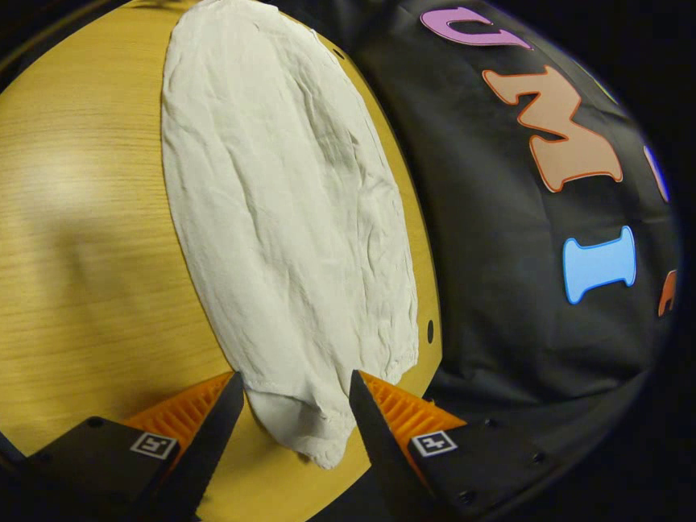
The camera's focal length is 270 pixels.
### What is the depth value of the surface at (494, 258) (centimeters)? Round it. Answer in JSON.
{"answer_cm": 55}

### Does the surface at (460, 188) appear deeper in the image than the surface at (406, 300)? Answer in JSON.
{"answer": true}

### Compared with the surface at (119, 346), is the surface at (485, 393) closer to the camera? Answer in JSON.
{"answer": false}

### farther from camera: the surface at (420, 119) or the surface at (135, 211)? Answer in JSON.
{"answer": "surface at (420, 119)"}

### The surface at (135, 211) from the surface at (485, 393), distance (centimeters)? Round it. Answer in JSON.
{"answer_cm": 90}

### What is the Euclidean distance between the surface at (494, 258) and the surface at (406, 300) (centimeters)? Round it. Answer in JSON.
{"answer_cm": 34}

